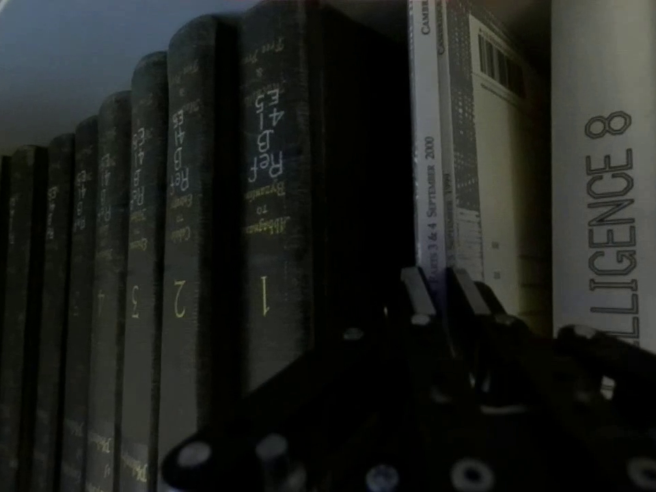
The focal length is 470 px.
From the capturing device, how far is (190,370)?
0.654 ft

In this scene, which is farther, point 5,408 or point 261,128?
point 5,408

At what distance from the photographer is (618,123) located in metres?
0.162

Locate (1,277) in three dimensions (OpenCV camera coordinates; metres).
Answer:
(-0.271, 0.026, 0.401)

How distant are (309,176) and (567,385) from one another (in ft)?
0.384

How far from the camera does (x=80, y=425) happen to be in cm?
30.2

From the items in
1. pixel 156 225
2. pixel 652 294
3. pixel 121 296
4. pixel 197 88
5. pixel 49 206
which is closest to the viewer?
pixel 652 294

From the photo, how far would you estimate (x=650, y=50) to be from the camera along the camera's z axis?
157 mm

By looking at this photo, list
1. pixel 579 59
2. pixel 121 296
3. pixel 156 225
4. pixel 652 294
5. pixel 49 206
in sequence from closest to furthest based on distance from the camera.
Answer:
pixel 652 294
pixel 579 59
pixel 156 225
pixel 121 296
pixel 49 206

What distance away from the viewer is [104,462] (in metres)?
0.267

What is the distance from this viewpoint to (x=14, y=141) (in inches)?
15.03

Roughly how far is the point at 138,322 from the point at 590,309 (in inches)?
8.08

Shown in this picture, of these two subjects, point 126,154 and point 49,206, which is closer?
point 126,154

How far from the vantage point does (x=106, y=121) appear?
0.302m

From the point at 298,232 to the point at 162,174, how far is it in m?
0.099

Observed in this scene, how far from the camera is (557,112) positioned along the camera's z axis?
0.179m

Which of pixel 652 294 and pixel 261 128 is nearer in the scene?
pixel 652 294

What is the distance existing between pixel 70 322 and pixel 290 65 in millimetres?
250

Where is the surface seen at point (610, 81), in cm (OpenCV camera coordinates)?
(10.2, -6.0, 16.5)

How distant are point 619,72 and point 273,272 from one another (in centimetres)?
14.6

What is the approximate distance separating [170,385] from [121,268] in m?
0.092

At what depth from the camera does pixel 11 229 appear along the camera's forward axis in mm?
391

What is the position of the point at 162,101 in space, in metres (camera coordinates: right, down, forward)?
(-0.084, -0.074, 0.243)
